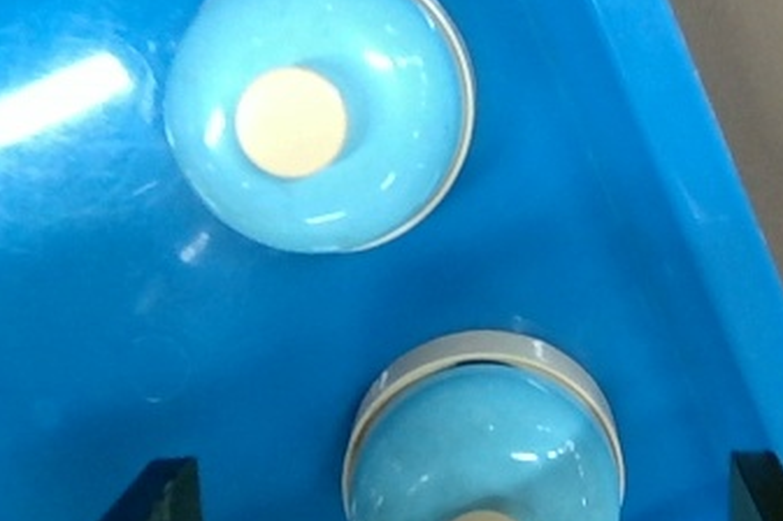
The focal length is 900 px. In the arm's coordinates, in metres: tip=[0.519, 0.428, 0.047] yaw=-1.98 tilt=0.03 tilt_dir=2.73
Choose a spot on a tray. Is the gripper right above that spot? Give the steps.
Tray: pixel (658, 117)
Spot straight below the gripper: (469, 422)
Error right in the picture ≈ 0.037 m
Error up in the picture ≈ 0.062 m
Picture right, in the arm's axes = (cos(yaw), sin(yaw)) = (cos(-1.98), sin(-1.98)) = (-0.398, -0.917)
Picture up, in the arm's axes = (-sin(yaw), cos(yaw)) = (0.917, -0.398)
Move = error right * picture right + error up * picture up = 0.037 * (-0.398, -0.917) + 0.062 * (0.917, -0.398) = (0.042, -0.059) m
Target = tip + move = (0.519, 0.428) + (0.042, -0.059) = (0.561, 0.369) m
Length of the move = sqrt(0.042^2 + (-0.059)^2) = 0.072 m
Lined up (within 0.02 m)? 0.072 >= 0.02, so no
